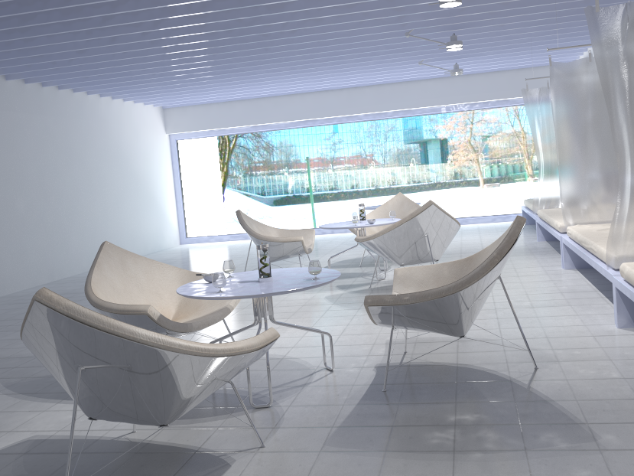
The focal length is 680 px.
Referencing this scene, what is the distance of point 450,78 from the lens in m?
11.0

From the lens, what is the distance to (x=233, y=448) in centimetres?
270

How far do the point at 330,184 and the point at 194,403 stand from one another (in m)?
11.1

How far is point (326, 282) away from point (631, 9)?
93.1 inches

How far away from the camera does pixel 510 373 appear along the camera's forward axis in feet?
10.8

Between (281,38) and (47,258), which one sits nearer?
(281,38)

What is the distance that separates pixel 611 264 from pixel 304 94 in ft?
26.9

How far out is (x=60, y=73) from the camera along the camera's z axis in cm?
784

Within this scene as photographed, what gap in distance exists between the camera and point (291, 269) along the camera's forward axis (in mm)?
3729

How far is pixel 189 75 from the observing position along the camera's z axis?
352 inches

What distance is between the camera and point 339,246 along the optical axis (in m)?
9.74

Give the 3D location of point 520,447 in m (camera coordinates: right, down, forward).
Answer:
(0.73, 0.75, 2.44)

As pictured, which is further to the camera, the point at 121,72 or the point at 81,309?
the point at 121,72

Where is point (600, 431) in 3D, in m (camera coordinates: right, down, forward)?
(1.05, 0.72, 2.52)

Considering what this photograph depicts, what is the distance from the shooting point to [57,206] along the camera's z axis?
8.82 metres

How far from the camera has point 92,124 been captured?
975cm

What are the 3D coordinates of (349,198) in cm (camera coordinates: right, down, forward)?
(63, -78, 1335)

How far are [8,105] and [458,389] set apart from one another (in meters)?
6.84

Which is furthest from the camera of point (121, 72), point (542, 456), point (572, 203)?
point (121, 72)

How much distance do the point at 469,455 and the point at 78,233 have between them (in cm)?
785

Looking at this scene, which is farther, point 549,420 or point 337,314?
point 337,314

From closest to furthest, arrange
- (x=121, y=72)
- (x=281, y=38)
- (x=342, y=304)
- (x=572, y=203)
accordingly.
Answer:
(x=342, y=304), (x=572, y=203), (x=281, y=38), (x=121, y=72)

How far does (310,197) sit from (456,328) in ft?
34.3
